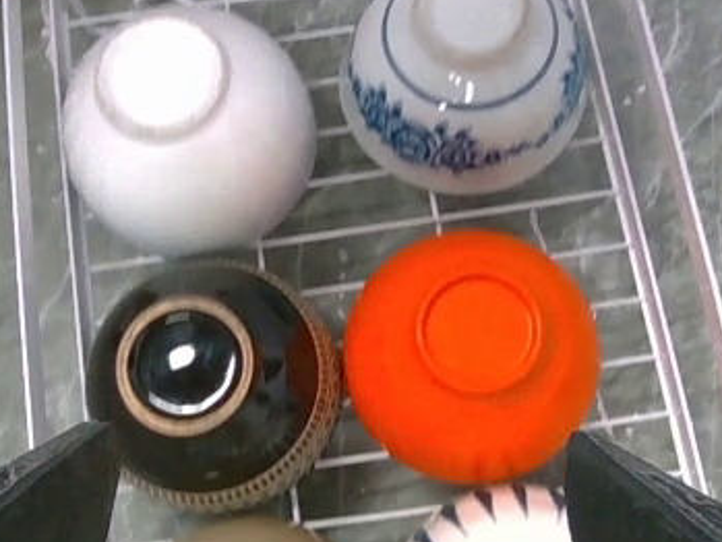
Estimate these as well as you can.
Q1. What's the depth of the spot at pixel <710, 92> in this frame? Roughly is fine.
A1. The spot at pixel <710, 92> sits about 18 inches away.

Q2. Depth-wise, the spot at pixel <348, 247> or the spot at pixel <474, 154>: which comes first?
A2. Pretty sure it's the spot at pixel <474, 154>.

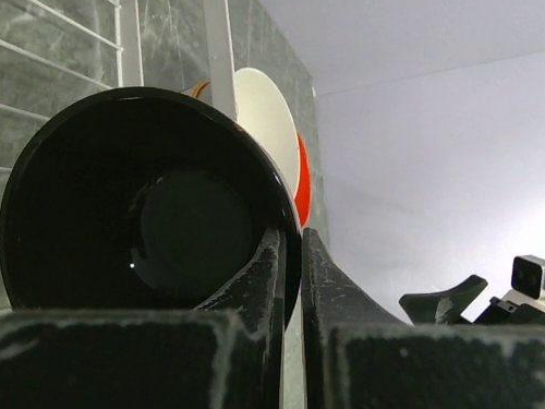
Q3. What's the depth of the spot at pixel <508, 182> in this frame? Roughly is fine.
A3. The spot at pixel <508, 182> sits about 31 inches away.

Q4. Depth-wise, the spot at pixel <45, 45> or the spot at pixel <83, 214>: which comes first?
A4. Pretty sure it's the spot at pixel <83, 214>.

